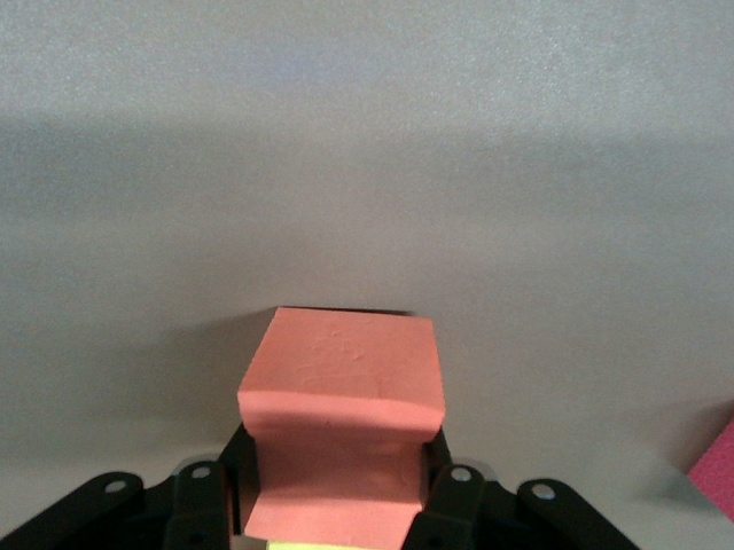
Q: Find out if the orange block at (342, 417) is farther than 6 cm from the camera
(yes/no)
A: Yes
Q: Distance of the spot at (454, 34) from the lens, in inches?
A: Roughly 6.0 in.
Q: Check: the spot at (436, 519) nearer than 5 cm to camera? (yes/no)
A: No
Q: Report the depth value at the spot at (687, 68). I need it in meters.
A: Around 0.165 m.
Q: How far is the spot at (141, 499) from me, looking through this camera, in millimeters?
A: It's roughly 107 mm from the lens.
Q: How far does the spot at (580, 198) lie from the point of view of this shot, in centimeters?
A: 17.9 cm.
